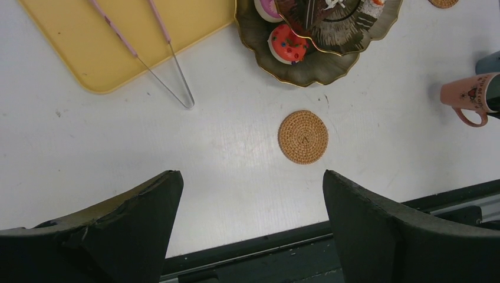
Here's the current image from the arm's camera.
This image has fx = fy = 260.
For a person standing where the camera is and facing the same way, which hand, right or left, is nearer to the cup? right
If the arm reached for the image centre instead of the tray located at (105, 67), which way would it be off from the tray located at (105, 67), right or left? right
